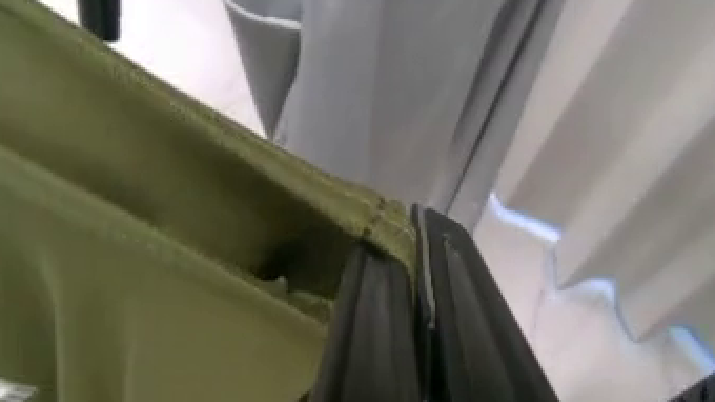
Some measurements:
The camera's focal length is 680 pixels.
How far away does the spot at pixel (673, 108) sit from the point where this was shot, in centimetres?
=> 108.1 centimetres
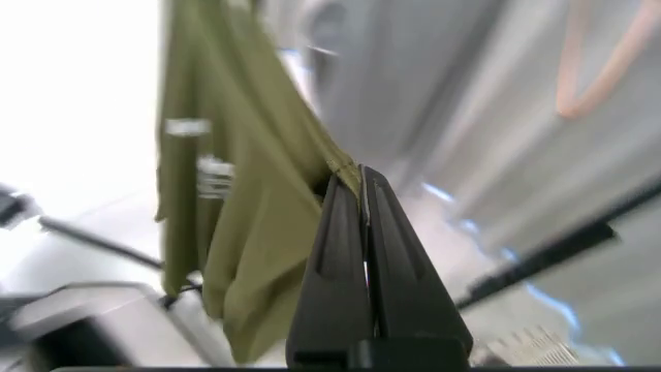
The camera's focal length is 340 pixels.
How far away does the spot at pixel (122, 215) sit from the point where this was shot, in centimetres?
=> 103.6 centimetres
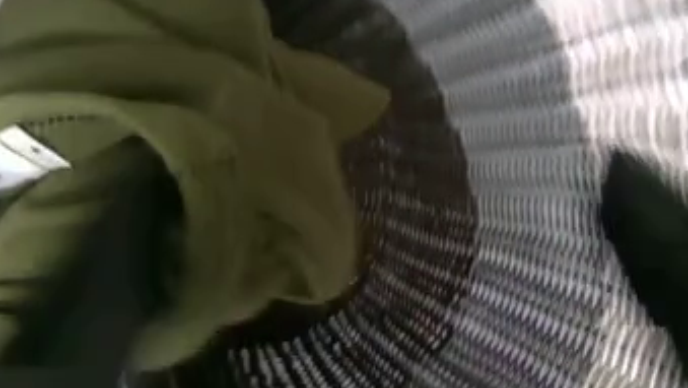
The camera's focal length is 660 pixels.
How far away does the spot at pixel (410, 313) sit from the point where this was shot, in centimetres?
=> 61.7 centimetres
